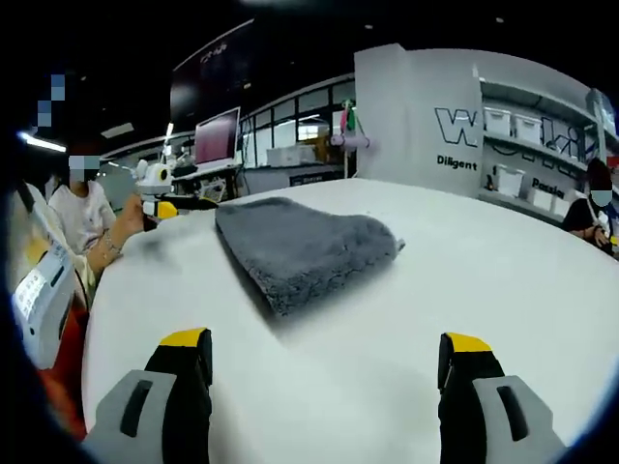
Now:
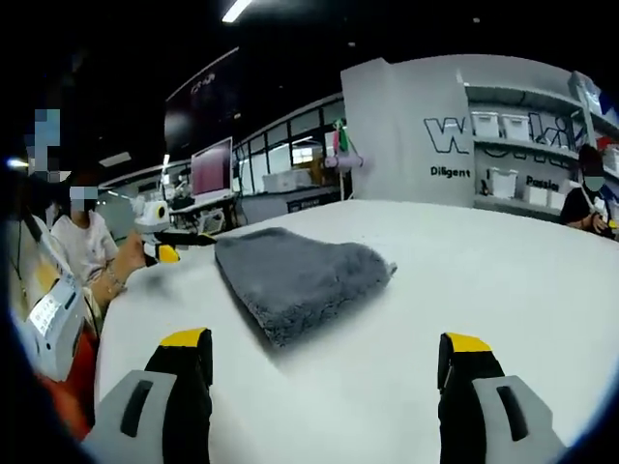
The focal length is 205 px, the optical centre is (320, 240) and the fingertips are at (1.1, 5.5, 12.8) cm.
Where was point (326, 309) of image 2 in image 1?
[334, 278]
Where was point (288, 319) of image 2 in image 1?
[294, 286]
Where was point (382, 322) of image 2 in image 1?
[389, 297]
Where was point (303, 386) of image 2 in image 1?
[305, 359]
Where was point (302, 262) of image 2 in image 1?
[307, 232]
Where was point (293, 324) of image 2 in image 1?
[299, 292]
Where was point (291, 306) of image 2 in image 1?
[297, 274]
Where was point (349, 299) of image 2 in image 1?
[357, 270]
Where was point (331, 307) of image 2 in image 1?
[339, 277]
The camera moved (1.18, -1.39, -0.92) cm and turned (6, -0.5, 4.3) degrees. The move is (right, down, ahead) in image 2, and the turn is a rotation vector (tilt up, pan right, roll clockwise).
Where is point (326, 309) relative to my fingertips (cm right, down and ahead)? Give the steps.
Same point in image 1: (334, 278)
Lens distortion: small
Corrected for the turn = (334, 278) rotated by (-6, 0.5, -4.3) degrees = (340, 299)
Parallax in x = 340 - 326 = 14 px
Pixels from centre = 340 - 320 = 20 px
Depth = (focal length * move right - pixels from centre * move ahead) / parallax = (205 * 1.18 - 20 * (-0.92)) / 14 = (241.9 - (-18.4)) / 14 = 260.3 / 14 = 18.6 cm
Right of the camera ≈ 0.5 cm
Down from the camera ≈ 6.5 cm
From the fingertips = (right, down, depth) - fingertips = (0.5, 6.5, 18.6) - (1.1, 5.5, 12.8) = (-0.6, 1.0, 5.8) cm
Between the fingers? no
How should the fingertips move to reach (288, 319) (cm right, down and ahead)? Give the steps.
Same point in image 1: (294, 286)
Lens distortion: too large to triangulate
Depth ≈ 17.3 cm
Right of the camera ≈ -2.9 cm
Down from the camera ≈ 7.1 cm
From the fingertips = (right, down, depth) - fingertips = (-2.9, 7.1, 17.3) - (1.1, 5.5, 12.8) = (-4.0, 1.6, 4.5) cm
Between the fingers? no
